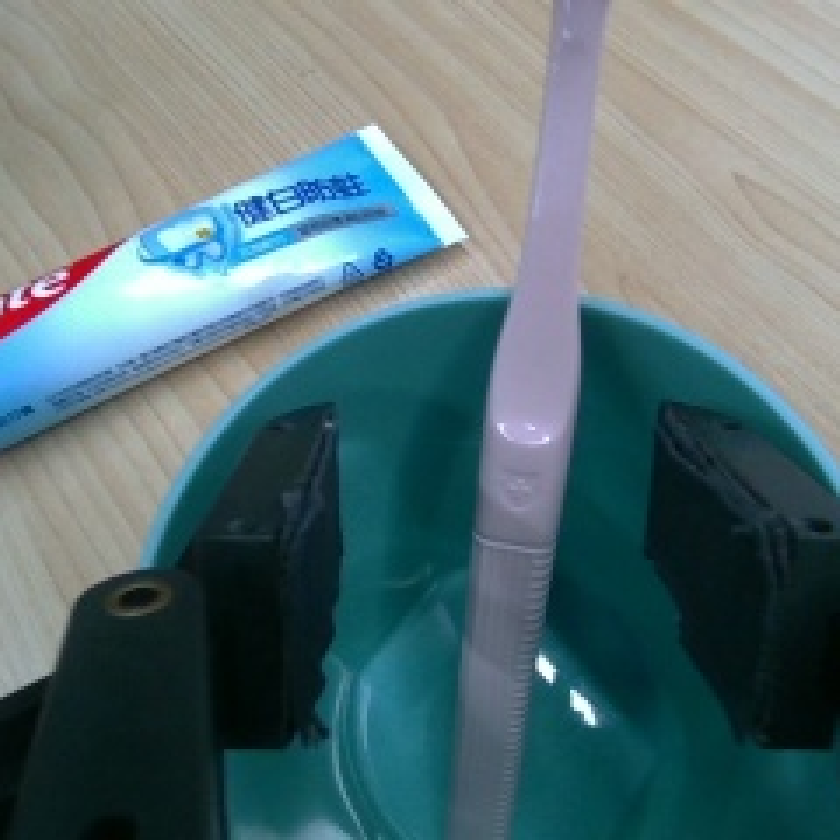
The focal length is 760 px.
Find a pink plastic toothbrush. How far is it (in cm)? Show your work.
Location: (530, 421)
Edges: (488, 415), (575, 425)
Size in pixels = √((575 - 488)² + (425 - 415)²) = 88 px
True size ≈ 1.2 cm
Depth = focal length × true size / size in pixels = 760 × 1.2 / 88 = 10.4 cm
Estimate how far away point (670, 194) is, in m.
0.241
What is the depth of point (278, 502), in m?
0.075
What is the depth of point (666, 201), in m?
0.239
